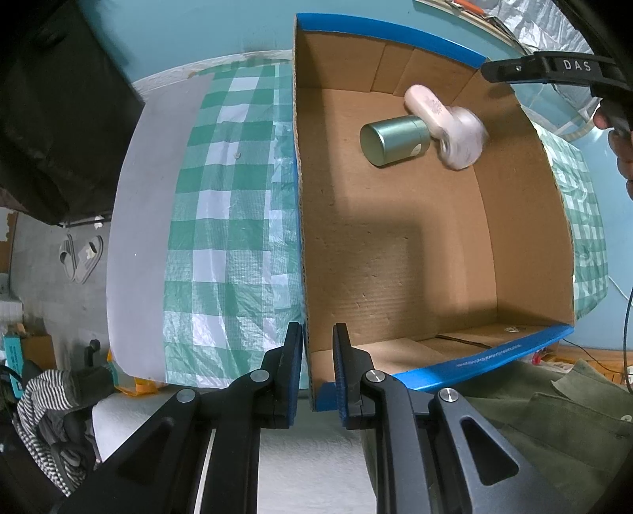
[INFO] the green metal tin at 394,138 distance from lens: 7.6 inches.
[INFO] Euclidean distance the cardboard box at 395,257 to the green metal tin at 394,138: 4.4 inches.
[INFO] distance point 383,375 to point 232,353: 6.4 inches.
[INFO] real distance point 424,435 to point 230,164: 10.2 inches.
[INFO] camera-to-cardboard box at 395,257 distance: 8.7 inches.
